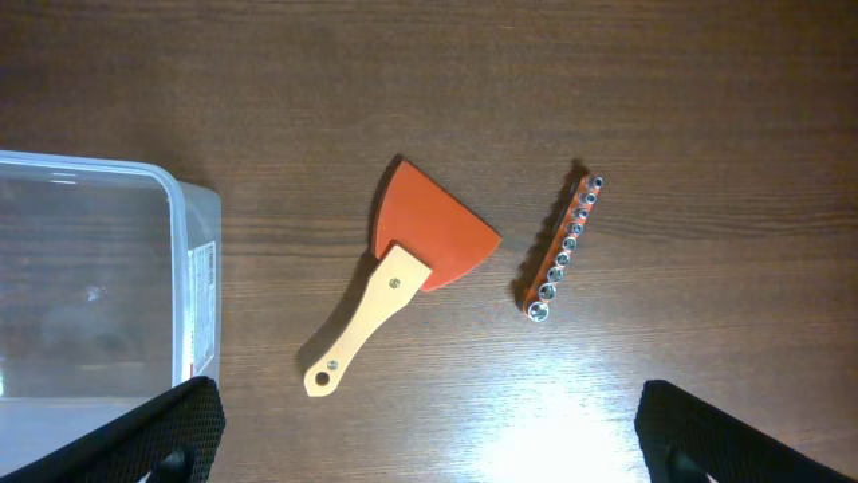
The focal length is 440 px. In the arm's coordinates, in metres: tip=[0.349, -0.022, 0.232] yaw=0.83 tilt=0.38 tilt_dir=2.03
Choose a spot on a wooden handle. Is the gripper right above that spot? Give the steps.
Wooden handle: pixel (400, 274)
Going straight down, the gripper lands at: (381, 265)
Error right in the image: about 0.013 m
Error up in the image: about -0.007 m
Image right, in the arm's axes = (cos(yaw), sin(yaw)) = (cos(0.83), sin(0.83)) = (0.675, 0.738)
Image up, in the arm's axes = (-sin(yaw), cos(yaw)) = (-0.738, 0.675)
Move = error right * image right + error up * image up = 0.013 * (0.675, 0.738) + (-0.007) * (-0.738, 0.675) = (0.014, 0.005) m
New position = tip + move = (0.349, -0.022) + (0.014, 0.005) = (0.363, -0.017) m
Distance to move = sqrt(0.014^2 + 0.005^2) = 0.015 m
Lined up (within 0.02 m)? 0.015 < 0.02, so yes
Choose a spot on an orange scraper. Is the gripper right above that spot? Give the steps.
Orange scraper: pixel (433, 240)
Going straight down, the gripper lands at: (381, 265)
Error right in the image: about 0.038 m
Error up in the image: about 0.017 m
Image right, in the arm's axes = (cos(yaw), sin(yaw)) = (cos(0.83), sin(0.83)) = (0.675, 0.738)
Image up, in the arm's axes = (-sin(yaw), cos(yaw)) = (-0.738, 0.675)
Move = error right * image right + error up * image up = 0.038 * (0.675, 0.738) + 0.017 * (-0.738, 0.675) = (0.013, 0.040) m
New position = tip + move = (0.349, -0.022) + (0.013, 0.040) = (0.362, 0.018) m
Distance to move = sqrt(0.013^2 + 0.040^2) = 0.042 m
Lined up (within 0.02 m)? 0.042 >= 0.02, so no
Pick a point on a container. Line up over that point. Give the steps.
Container: pixel (111, 228)
Going straight down, the gripper lands at: (381, 265)
Error right in the image: about -0.191 m
Error up in the image: about 0.026 m
Image right, in the arm's axes = (cos(yaw), sin(yaw)) = (cos(0.83), sin(0.83)) = (0.675, 0.738)
Image up, in the arm's axes = (-sin(yaw), cos(yaw)) = (-0.738, 0.675)
Move = error right * image right + error up * image up = -0.191 * (0.675, 0.738) + 0.026 * (-0.738, 0.675) = (-0.148, -0.123) m
New position = tip + move = (0.349, -0.022) + (-0.148, -0.123) = (0.201, -0.145) m
Distance to move = sqrt((-0.148)^2 + (-0.123)^2) = 0.192 m
Lined up before moving (within 0.02 m)? 0.192 >= 0.02, so no
